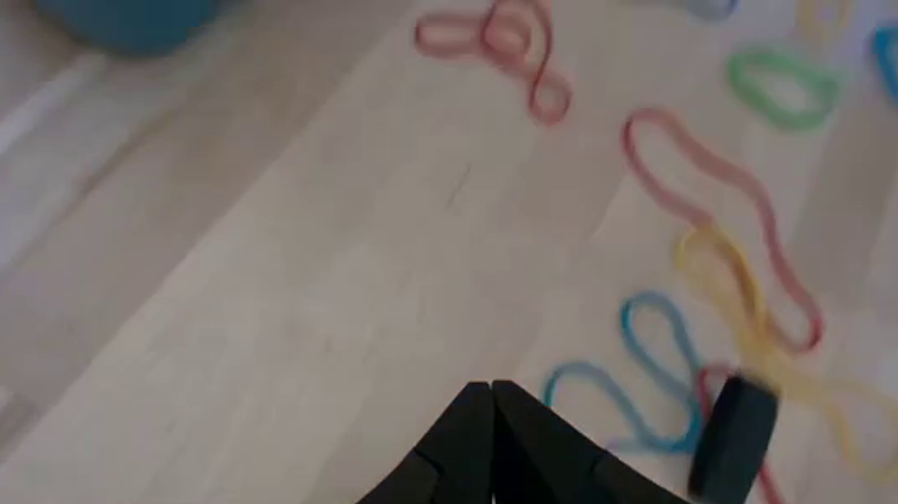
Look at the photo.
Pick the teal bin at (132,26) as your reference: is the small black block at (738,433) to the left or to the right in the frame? right
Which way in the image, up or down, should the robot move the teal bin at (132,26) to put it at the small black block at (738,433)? down
